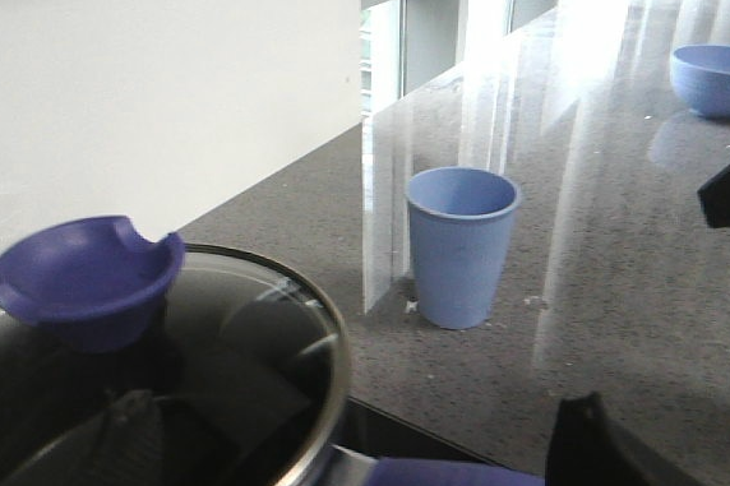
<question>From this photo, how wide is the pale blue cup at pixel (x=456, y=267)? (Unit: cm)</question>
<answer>7.0</answer>
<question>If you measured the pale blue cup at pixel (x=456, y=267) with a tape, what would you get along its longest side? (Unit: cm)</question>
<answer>12.1</answer>
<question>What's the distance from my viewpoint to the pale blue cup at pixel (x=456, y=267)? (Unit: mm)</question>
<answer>452</answer>
